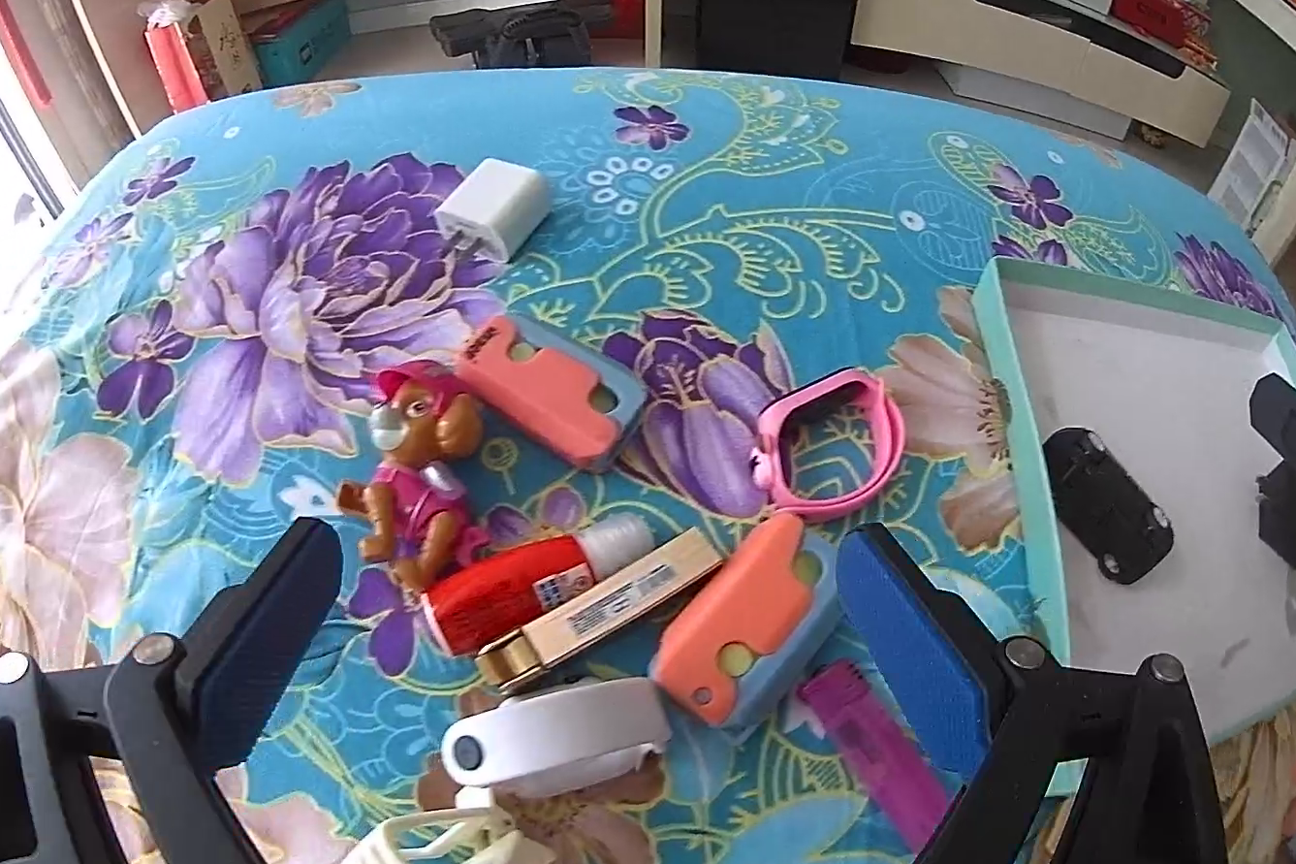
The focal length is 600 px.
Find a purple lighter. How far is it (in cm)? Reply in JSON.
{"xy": [874, 752], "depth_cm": 13.4}
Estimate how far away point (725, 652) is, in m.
0.15
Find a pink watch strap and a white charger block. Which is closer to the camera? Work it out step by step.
Pink watch strap: at (836, 441), depth ≈ 21.4 cm
White charger block: at (491, 220), depth ≈ 26.4 cm
Comparison: 21.4 < 26.4
Closer: pink watch strap
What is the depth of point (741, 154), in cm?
31.1
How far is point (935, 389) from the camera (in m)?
0.22
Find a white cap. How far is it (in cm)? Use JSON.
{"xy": [619, 544], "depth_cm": 17.9}
